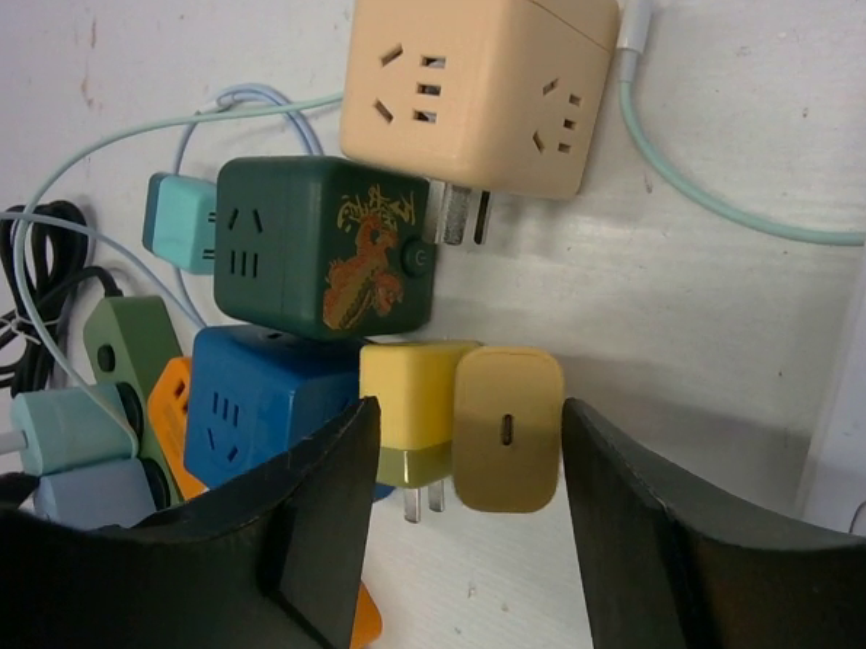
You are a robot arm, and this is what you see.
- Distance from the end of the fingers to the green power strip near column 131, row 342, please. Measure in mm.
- 242 mm.
